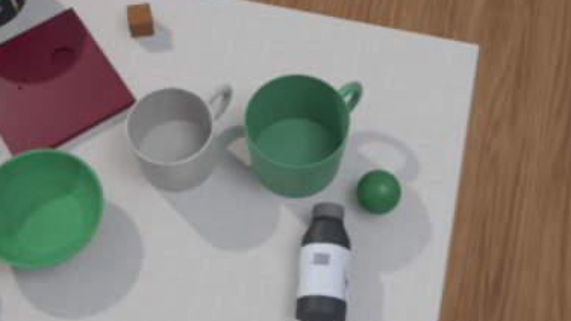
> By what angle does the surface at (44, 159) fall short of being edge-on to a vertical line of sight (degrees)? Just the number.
26
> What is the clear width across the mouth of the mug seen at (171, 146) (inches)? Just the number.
3
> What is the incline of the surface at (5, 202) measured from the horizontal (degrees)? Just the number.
47
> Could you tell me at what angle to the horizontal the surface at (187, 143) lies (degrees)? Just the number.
0
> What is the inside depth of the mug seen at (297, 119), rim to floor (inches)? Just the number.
3
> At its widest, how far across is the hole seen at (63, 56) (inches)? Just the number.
1
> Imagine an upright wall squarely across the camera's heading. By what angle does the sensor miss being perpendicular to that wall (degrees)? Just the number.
26
